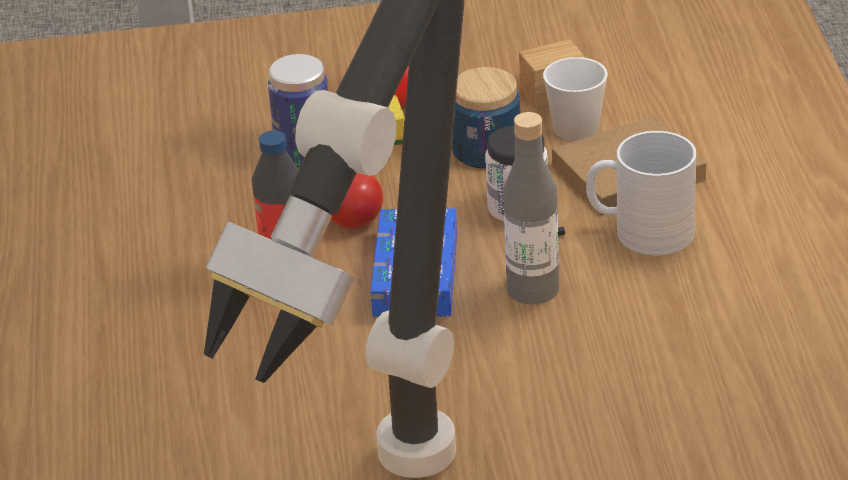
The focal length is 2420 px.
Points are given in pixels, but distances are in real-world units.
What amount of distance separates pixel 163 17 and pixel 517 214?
5.355 ft

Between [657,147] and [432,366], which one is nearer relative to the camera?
[432,366]

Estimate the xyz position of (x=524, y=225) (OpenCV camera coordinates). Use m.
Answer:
(0.111, -0.016, 2.683)

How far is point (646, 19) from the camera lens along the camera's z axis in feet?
10.61

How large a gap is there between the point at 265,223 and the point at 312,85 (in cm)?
23.6

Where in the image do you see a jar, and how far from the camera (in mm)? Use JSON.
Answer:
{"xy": [482, 111], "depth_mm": 2919}

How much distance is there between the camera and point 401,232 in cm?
239.8

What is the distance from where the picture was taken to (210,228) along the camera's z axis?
2.90 meters

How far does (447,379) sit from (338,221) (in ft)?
0.99

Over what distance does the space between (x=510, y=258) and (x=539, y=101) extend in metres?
0.40

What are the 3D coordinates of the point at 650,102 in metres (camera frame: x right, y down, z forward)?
(0.287, -0.174, 3.070)

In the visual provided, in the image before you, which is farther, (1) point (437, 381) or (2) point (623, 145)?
(2) point (623, 145)

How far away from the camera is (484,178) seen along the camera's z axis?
2.95 m

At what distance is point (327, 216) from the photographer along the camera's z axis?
215.5 cm

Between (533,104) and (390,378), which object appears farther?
(533,104)

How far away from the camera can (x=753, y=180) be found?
2.92 m

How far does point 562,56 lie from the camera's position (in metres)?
3.06

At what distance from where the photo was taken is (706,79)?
3.11 m

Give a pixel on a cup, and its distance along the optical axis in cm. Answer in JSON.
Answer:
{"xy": [575, 96], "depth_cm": 295.6}
